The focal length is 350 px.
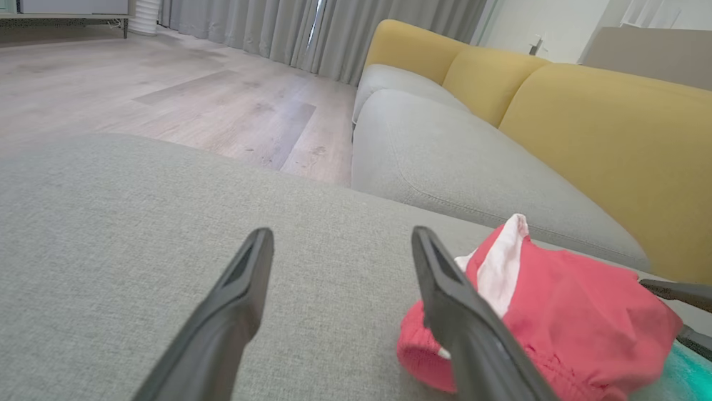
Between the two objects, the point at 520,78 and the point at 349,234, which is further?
the point at 520,78

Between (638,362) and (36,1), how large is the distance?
247.1 cm

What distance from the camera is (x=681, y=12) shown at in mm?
1510

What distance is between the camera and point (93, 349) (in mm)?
159

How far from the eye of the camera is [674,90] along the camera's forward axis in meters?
0.87

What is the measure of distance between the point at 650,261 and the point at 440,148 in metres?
0.50

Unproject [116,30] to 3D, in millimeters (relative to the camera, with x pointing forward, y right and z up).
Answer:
(2555, -1831, 1303)

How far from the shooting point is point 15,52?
1.52 meters

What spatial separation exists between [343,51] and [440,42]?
3.764 ft

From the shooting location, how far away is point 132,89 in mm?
1554

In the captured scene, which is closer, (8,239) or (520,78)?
(8,239)

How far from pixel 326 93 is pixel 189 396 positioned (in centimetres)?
283.5

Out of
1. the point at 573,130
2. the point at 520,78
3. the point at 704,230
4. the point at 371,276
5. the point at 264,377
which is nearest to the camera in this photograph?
the point at 264,377

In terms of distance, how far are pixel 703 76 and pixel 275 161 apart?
1.43m

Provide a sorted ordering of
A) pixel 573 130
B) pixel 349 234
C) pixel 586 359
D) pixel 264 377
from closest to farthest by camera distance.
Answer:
pixel 264 377 < pixel 586 359 < pixel 349 234 < pixel 573 130

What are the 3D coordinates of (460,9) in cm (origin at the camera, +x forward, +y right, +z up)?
(330.9, 97.4, 177.8)

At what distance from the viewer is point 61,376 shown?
14.4 centimetres

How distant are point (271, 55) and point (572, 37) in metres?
2.61

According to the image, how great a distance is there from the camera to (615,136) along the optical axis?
3.104 ft

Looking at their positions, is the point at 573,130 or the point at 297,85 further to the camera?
the point at 297,85

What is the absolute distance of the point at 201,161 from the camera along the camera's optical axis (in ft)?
1.25

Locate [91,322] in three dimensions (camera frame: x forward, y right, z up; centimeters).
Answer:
(17.0, -13.8, -6.4)

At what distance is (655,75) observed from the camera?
1259 mm
